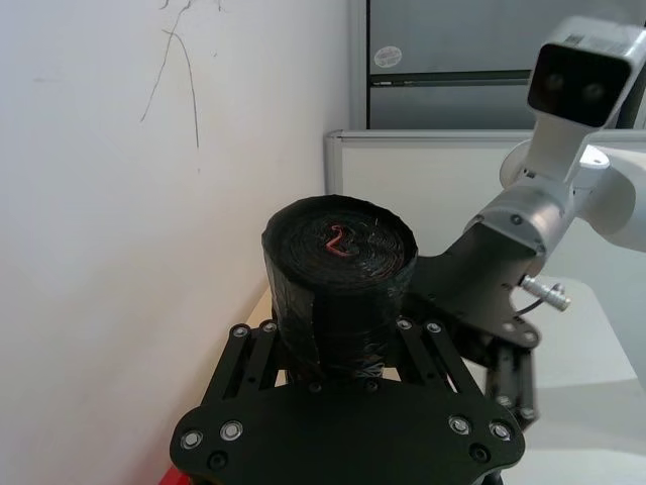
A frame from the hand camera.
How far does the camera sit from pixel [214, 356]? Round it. 19 in.
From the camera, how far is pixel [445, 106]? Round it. 43 in.
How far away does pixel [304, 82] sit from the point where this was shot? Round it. 28 in.
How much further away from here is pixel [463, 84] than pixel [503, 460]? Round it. 38 in.
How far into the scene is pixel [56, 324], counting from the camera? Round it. 11 in.
